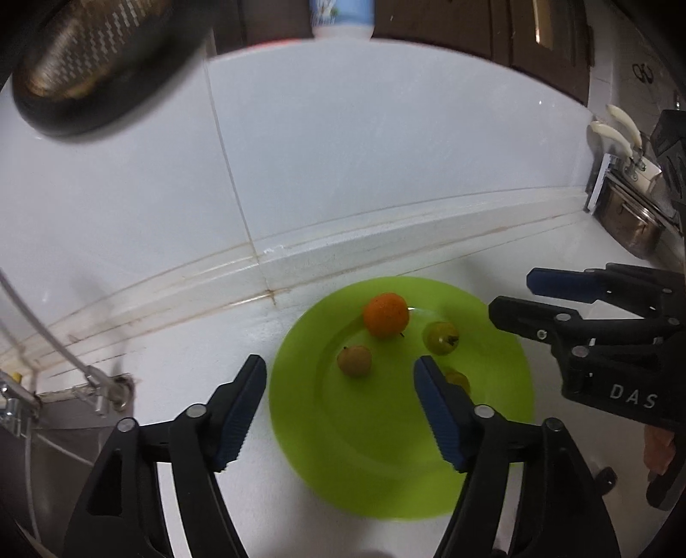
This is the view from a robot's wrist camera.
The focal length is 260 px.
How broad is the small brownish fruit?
2.7 cm.
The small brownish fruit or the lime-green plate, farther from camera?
The small brownish fruit.
